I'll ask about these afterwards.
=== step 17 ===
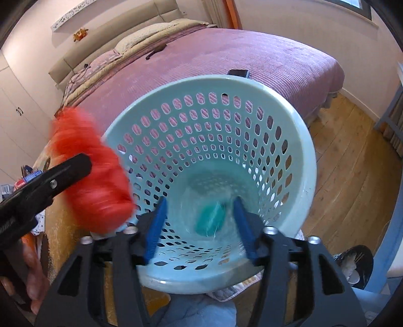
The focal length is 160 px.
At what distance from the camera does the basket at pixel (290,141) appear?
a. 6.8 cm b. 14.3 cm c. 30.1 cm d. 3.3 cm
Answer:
b.
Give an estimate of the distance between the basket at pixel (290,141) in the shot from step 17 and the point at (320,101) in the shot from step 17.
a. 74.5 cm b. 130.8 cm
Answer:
a.
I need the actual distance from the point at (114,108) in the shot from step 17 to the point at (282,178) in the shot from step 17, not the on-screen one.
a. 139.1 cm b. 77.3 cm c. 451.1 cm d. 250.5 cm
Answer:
b.
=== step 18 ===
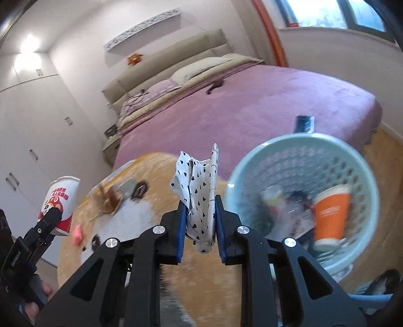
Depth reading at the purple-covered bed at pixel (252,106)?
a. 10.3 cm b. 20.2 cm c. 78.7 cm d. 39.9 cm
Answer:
c.
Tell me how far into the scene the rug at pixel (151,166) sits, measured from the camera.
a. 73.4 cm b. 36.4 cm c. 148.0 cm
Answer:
b.
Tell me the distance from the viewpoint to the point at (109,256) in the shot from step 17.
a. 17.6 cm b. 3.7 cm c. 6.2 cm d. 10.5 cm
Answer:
c.
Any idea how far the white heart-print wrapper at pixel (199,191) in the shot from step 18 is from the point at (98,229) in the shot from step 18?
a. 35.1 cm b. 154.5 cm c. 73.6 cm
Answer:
a.
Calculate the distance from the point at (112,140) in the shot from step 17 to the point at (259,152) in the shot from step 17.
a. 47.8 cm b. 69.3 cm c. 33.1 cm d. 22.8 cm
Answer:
d.
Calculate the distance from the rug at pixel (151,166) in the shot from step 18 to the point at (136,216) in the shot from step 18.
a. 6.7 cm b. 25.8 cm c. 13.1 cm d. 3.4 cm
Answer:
c.
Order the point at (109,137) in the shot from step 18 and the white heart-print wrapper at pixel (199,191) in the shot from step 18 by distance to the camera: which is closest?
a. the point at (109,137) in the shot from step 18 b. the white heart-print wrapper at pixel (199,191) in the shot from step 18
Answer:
b.
